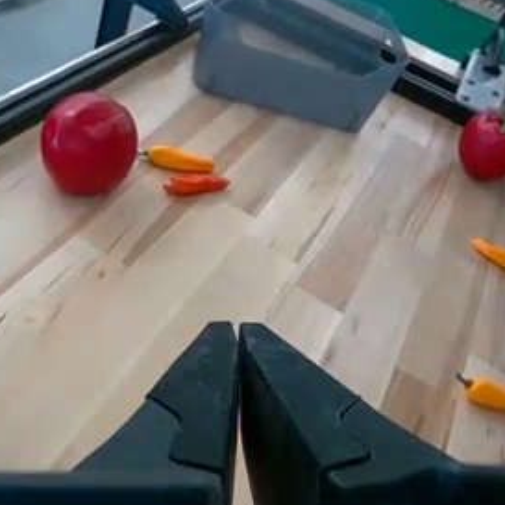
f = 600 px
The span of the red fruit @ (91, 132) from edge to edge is 0.06 metres.
